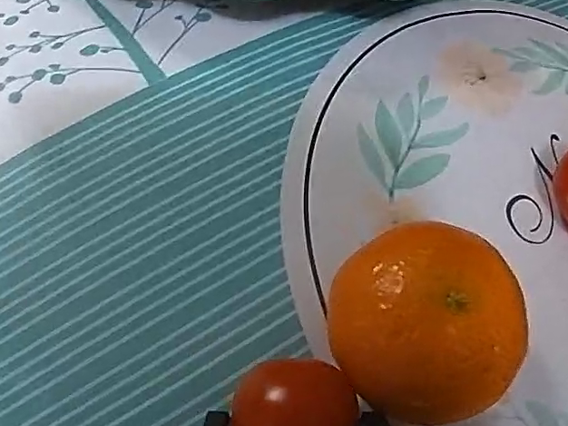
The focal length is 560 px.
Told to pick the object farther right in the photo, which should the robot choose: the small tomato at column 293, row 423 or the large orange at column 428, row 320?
the large orange
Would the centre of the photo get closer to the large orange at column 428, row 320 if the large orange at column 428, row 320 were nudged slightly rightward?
no
